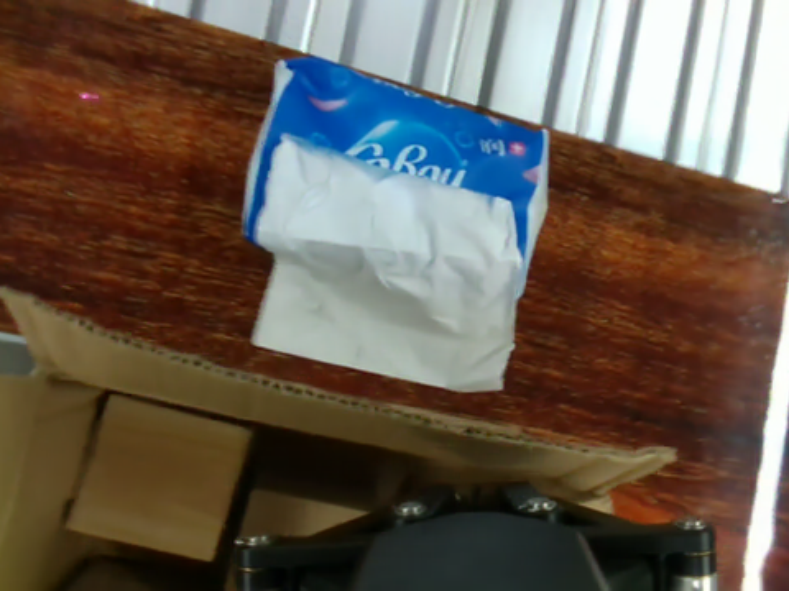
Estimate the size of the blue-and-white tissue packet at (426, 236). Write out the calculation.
Physical size ~ 14.1 cm
Edges: (246, 192), (527, 261)
Size in the image = sqrt((527 - 246)**2 + (261 - 192)**2) = 289 px
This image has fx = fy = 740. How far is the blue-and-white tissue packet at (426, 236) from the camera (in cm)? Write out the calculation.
Distance = focal length * physical size / size in the image = 740 * 14.1 / 289 = 36.1 cm
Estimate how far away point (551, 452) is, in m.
0.23
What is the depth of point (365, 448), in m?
0.40
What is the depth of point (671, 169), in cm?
45.5
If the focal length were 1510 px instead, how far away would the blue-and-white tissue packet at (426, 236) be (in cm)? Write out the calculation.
Distance = focal length * physical size / size in the image = 1510 * 14.1 / 289 = 73.7 cm
